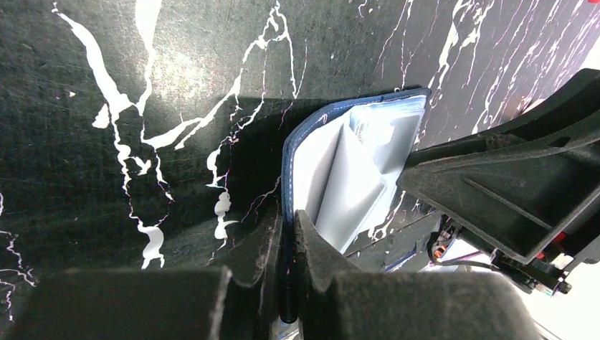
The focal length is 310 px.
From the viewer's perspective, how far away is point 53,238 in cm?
10.2

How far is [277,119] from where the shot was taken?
143 mm

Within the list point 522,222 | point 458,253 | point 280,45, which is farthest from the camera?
point 458,253

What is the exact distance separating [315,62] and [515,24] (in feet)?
0.779

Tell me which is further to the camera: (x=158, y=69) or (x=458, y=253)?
(x=458, y=253)

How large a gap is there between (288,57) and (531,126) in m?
0.157

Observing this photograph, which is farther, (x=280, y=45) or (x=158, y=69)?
(x=280, y=45)

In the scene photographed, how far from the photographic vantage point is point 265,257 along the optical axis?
8.3 cm

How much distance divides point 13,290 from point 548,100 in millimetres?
279

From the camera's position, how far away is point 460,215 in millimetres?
184

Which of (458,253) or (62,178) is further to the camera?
(458,253)

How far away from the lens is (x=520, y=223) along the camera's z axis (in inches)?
6.88

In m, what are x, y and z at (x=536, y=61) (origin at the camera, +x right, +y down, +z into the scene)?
(0.277, -0.127, 0.367)

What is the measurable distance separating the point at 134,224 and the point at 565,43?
535 millimetres

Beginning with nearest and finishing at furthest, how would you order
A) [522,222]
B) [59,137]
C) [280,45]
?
[59,137] < [280,45] < [522,222]

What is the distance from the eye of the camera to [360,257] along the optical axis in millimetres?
305

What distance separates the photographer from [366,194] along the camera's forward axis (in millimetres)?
182

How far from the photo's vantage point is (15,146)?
3.28 inches

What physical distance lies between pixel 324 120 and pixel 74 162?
10.5 centimetres

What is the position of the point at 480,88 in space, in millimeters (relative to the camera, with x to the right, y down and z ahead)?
(168, -76, 291)

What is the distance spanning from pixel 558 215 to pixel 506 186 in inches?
1.06

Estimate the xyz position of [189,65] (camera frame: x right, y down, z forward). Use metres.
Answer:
(-0.038, -0.036, 0.105)

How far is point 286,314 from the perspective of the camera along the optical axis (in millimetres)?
120
